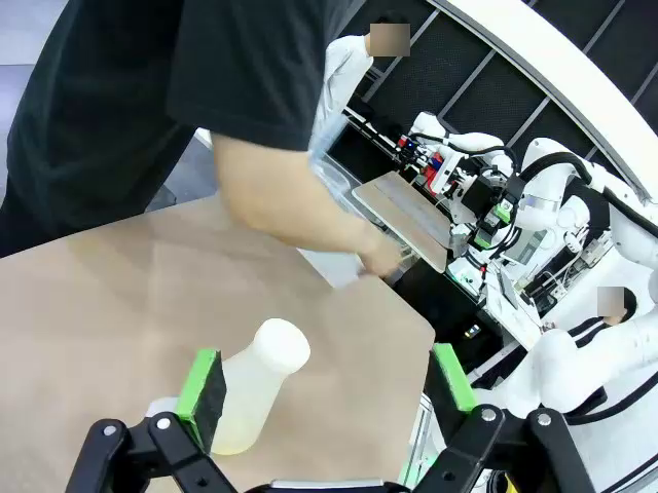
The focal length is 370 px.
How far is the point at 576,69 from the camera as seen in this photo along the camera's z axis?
322.1 cm

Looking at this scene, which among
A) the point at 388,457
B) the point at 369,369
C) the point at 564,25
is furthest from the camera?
the point at 564,25

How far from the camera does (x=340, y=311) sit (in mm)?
756

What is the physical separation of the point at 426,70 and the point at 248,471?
4.757 m

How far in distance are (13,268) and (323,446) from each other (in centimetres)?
46.9

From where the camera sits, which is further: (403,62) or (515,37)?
(403,62)

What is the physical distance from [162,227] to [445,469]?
586 mm

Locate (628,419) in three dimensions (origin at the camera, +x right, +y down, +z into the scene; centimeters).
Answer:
(212.6, 116.9, 179.8)

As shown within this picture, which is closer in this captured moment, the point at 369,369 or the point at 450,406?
the point at 450,406

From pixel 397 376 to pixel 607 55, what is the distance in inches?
188.34

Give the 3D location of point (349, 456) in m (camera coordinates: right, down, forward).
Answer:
(0.032, 0.296, 0.489)

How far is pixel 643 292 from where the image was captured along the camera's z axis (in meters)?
2.689

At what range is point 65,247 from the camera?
0.409 metres

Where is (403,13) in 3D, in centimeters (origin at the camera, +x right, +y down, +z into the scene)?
(98.3, -309.5, 402.7)

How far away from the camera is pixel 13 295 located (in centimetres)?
31.0

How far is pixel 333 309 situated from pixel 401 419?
10.09 inches

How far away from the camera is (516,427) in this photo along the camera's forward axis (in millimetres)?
95

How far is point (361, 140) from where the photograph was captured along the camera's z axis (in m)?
4.613

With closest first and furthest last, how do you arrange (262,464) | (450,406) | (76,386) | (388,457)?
(450,406), (76,386), (262,464), (388,457)

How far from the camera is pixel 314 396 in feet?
1.758

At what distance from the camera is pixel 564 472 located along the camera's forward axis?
70mm

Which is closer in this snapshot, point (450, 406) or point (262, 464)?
point (450, 406)
